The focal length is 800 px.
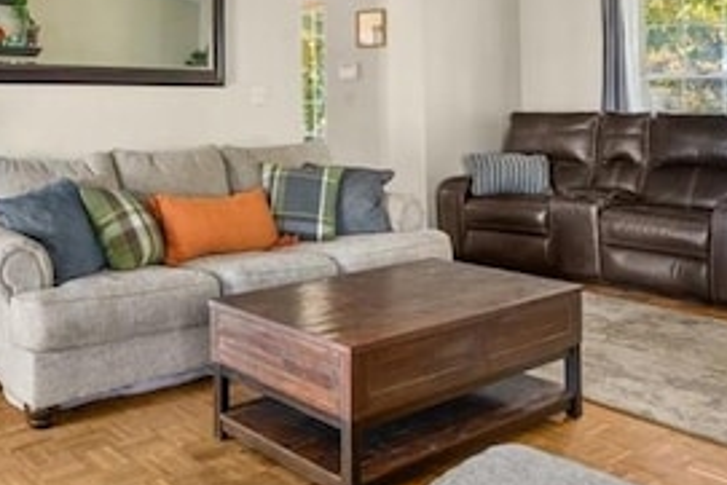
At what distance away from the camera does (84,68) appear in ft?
12.4

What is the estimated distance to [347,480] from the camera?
2348mm

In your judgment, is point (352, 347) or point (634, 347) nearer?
point (352, 347)

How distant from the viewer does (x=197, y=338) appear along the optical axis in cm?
311

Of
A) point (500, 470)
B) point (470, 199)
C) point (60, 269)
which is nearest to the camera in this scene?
point (500, 470)

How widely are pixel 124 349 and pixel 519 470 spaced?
171 centimetres

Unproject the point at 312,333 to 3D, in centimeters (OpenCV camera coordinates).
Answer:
(-16, 26, 241)

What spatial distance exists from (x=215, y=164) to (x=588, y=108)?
129 inches

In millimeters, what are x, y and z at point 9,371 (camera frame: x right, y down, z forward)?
(-1292, 474, 2817)

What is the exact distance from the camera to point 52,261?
285cm

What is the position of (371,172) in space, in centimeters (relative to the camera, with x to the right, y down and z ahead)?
(2, -36, 413)

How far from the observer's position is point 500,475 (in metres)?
1.59

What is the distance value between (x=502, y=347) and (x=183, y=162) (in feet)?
6.01

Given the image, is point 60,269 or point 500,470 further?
point 60,269

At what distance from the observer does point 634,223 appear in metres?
4.95

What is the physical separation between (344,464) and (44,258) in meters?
1.26

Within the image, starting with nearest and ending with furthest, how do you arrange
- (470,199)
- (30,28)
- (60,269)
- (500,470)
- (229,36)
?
(500,470) → (60,269) → (30,28) → (229,36) → (470,199)

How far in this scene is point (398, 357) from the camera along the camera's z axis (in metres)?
2.47

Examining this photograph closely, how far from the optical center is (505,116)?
6.48 meters

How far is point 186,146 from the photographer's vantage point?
4.31 m

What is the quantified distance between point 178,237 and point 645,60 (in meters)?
4.03

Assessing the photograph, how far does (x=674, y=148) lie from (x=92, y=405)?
3.92 m

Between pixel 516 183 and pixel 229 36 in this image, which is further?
pixel 516 183
